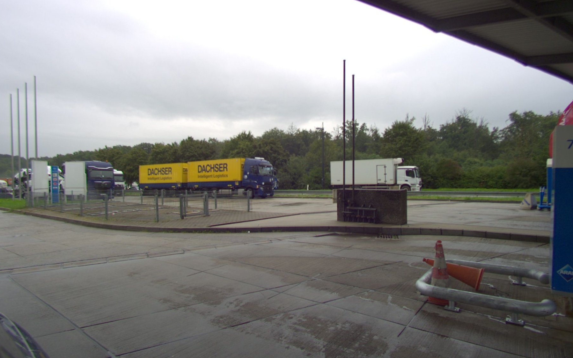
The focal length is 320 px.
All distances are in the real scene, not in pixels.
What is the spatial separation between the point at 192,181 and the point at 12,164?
16531 mm

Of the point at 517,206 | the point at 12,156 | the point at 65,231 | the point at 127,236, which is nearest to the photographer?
the point at 127,236

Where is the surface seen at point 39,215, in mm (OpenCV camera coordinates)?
(-12193, 1768, 15246)

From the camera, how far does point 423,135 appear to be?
43.8 m

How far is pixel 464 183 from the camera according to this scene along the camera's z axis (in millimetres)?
40840

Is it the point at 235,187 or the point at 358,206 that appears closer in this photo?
the point at 358,206

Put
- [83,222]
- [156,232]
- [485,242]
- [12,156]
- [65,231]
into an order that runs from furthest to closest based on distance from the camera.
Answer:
1. [12,156]
2. [83,222]
3. [65,231]
4. [156,232]
5. [485,242]

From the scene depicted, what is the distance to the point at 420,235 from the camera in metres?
8.89

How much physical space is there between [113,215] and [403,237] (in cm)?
1161

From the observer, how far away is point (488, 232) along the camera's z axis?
832 centimetres

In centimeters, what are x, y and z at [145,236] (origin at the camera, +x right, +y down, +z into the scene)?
(-418, 164, 926)

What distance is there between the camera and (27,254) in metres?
6.69

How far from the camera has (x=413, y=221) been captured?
1080 cm

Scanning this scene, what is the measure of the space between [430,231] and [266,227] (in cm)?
460

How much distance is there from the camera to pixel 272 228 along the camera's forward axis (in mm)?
9484

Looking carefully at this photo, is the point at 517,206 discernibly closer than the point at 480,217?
No

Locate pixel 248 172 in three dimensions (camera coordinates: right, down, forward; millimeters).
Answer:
(-3690, -615, 30985)

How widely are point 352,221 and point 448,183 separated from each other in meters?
36.2

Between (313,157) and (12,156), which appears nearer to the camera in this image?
(12,156)

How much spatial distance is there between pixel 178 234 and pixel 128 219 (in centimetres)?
394

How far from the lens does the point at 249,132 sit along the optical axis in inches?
2234

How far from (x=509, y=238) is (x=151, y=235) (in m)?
9.62

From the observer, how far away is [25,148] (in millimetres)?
25952
